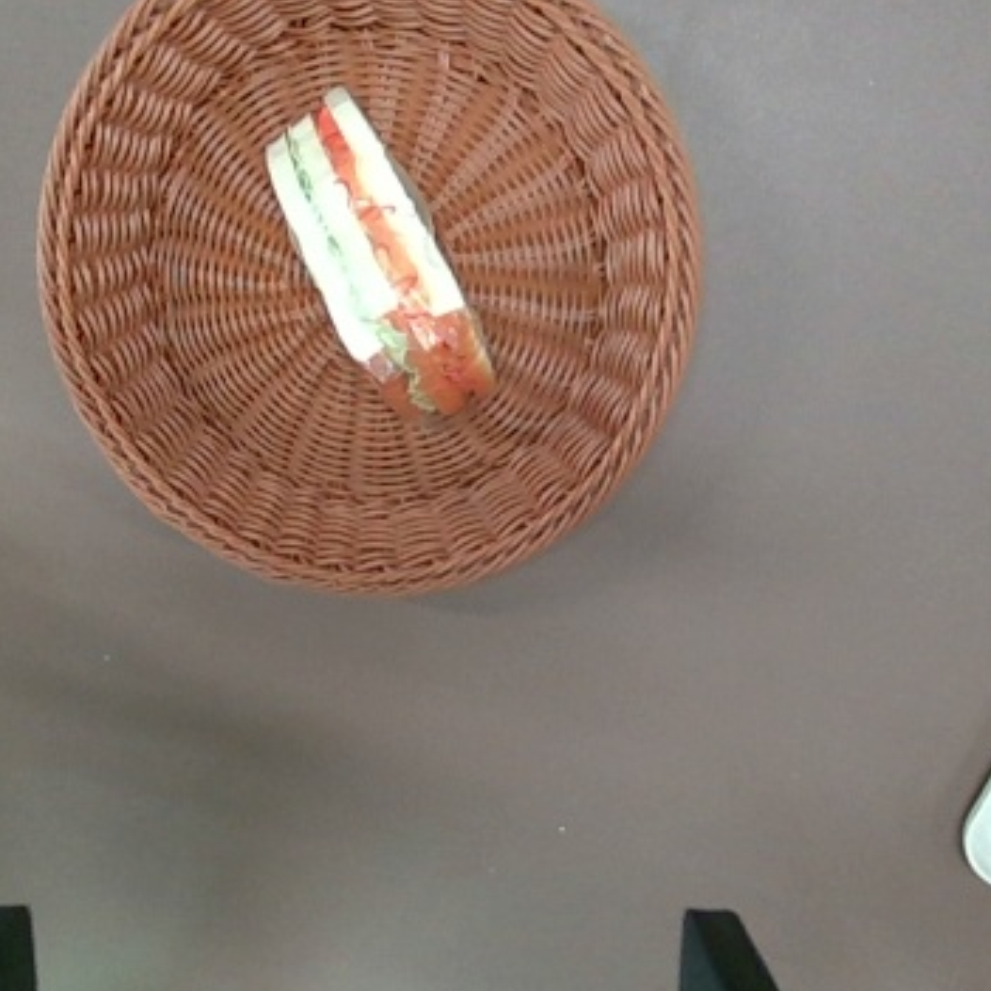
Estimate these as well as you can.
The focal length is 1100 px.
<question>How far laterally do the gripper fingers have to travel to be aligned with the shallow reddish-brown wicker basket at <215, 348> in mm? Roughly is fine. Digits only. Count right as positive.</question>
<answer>-99</answer>
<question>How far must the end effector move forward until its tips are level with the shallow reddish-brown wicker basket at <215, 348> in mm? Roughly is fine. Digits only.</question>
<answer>395</answer>
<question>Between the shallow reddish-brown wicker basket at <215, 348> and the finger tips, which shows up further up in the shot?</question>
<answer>the shallow reddish-brown wicker basket at <215, 348></answer>
